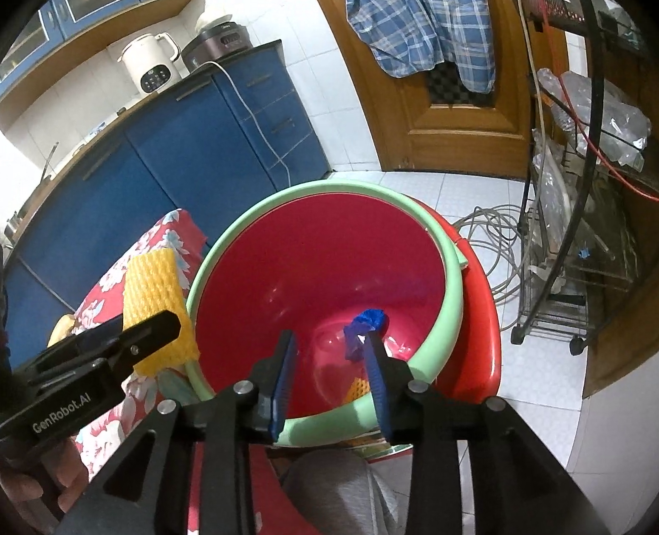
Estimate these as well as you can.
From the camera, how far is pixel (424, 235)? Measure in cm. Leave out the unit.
21.3
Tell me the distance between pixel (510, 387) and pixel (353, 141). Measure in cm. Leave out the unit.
118.2
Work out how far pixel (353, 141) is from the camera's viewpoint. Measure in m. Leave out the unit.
1.163
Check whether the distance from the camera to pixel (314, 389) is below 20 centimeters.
no
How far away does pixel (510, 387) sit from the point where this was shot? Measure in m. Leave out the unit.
0.474
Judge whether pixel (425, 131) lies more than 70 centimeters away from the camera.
yes
